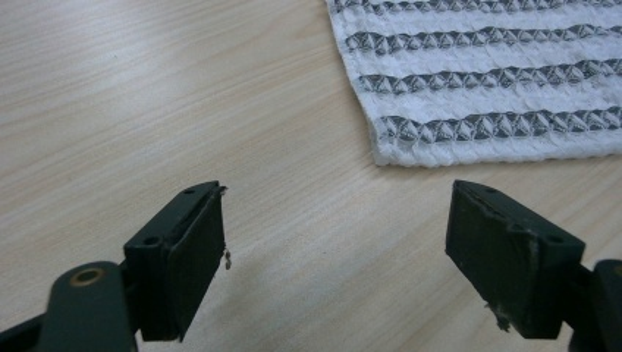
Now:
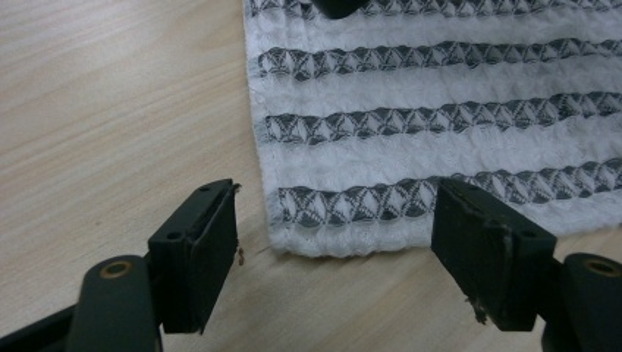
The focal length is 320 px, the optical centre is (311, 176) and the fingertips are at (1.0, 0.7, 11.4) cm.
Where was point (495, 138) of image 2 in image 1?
[535, 91]
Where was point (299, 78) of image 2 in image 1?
[378, 53]
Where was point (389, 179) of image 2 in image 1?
[458, 116]
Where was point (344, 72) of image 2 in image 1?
[411, 49]
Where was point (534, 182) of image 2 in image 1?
[571, 119]
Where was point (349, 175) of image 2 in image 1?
[427, 114]
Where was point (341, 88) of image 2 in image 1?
[410, 60]
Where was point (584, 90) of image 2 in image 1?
[602, 58]
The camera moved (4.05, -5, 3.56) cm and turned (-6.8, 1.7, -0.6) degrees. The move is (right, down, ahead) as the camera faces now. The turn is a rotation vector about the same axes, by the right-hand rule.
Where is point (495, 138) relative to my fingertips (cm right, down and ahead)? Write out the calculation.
Match in image 1: (535, 91)
Lens distortion: small
Corrected for the turn = (535, 91) rotated by (6.8, -1.7, 0.6) degrees = (531, 53)
Disparity in y = 53 - 138 = -85 px
Pixels from centre = 53 - 176 = -123 px
Depth = (focal length · move down - pixels from centre · move ahead) / disparity = (320 · (-5) - (-123) · 3.56) / (-85) = (-1600 - (-437.88)) / (-85) = -1162.12 / (-85) = 13.7 cm
Right of the camera = (x - centre x) · depth / focal length = (495 - 311) · 13.7 / 320 = 7.9 cm
Down from the camera = (y - centre y) · depth / focal length = (138 - 176) · 13.7 / 320 = -1.6 cm
From the fingertips = (right, down, depth) - fingertips = (7.9, -1.6, 13.7) - (1.0, 0.7, 11.4) = (6.9, -2.3, 2.3) cm
Between the fingers? no
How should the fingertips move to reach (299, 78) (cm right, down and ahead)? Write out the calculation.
Match in image 1: (378, 53)
Lens distortion: small
Corrected for the turn = (378, 53) rotated by (6.8, -1.7, 0.6) degrees = (373, 9)
Disparity in x = 373 - 299 = 74 px
Pixels from centre = 373 - 311 = 62 px
Depth = (focal length · move right - pixels from centre · move ahead) / disparity = (320 · 4.05 - 62 · 3.56) / 74 = (1296 - 220.72) / 74 = 1075.28 / 74 = 14.5 cm
Right of the camera = (x - centre x) · depth / focal length = (299 - 311) · 14.5 / 320 = -0.5 cm
Down from the camera = (y - centre y) · depth / focal length = (78 - 176) · 14.5 / 320 = -4.4 cm
From the fingertips = (right, down, depth) - fingertips = (-0.5, -4.4, 14.5) - (1.0, 0.7, 11.4) = (-1.5, -5.1, 3.1) cm
Between the fingers? no
